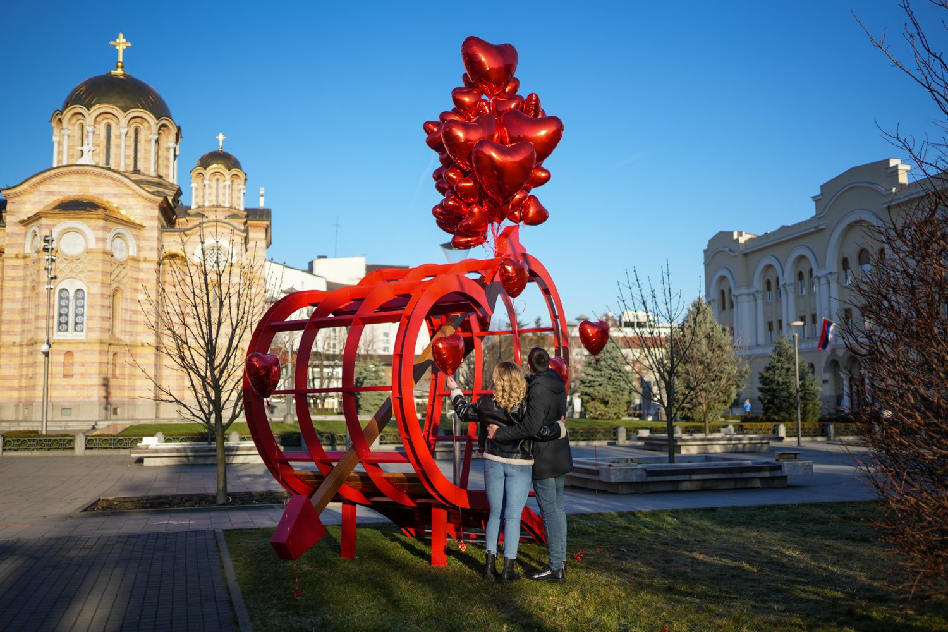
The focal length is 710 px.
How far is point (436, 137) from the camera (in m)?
9.36
